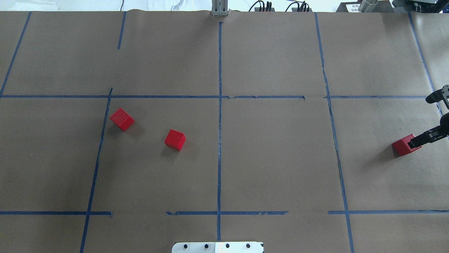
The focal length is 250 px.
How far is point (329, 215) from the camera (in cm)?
75.8
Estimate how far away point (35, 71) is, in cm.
92.9
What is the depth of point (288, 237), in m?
0.733
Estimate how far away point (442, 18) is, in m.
1.034
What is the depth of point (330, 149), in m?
0.828
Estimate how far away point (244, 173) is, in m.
0.798
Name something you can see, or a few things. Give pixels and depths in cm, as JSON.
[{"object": "red block", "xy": [175, 139], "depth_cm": 78.6}, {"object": "aluminium frame post", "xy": [219, 8], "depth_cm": 99.3}, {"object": "red block far left side", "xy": [124, 121], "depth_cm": 81.6}, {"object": "white central pedestal column", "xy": [188, 247], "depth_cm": 70.9}]
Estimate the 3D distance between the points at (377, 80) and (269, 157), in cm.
52.4
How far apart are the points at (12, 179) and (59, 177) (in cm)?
15.0
